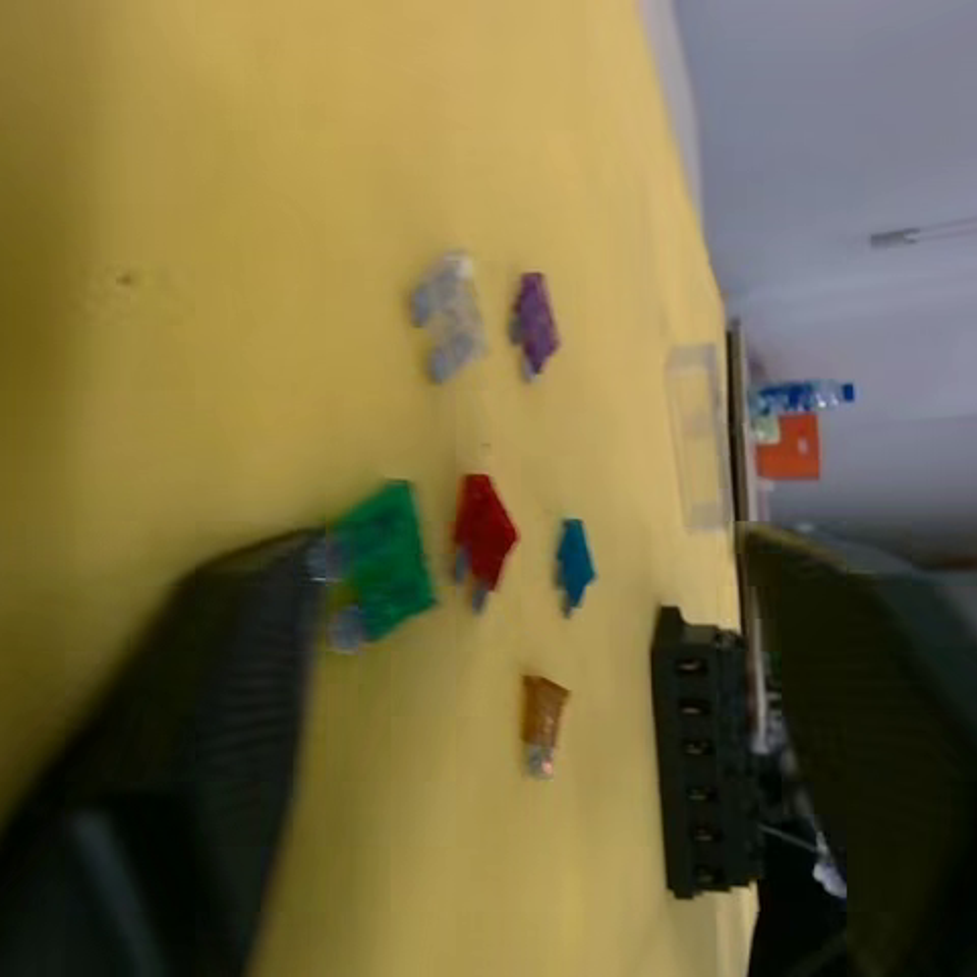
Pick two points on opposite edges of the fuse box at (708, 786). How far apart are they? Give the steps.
True size ≈ 9.7 cm
Edges: (697, 623), (716, 891)
Size in pixels = √((716 − 697)² + (891 − 623)²) = 269 px
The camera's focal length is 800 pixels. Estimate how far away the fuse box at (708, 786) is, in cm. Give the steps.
Distance = focal length × true size ÷ size in pixels = 800 × 9.7 ÷ 269 = 28.8 cm
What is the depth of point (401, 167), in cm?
13.7
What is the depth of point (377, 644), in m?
0.12
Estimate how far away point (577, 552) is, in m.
0.20
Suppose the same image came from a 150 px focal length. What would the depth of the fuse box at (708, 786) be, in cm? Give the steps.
Distance = focal length × true size ÷ size in pixels = 150 × 9.7 ÷ 269 = 5.4 cm
